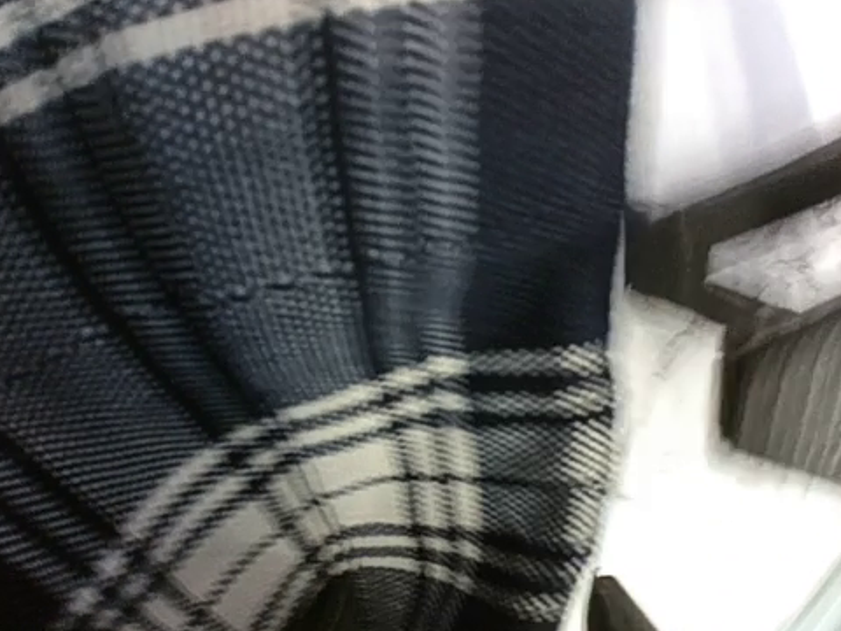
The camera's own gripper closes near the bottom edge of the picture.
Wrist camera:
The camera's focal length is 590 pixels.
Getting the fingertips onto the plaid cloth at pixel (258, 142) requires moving 3.1 centimetres left, 7.4 centimetres up and 1.8 centimetres forward.
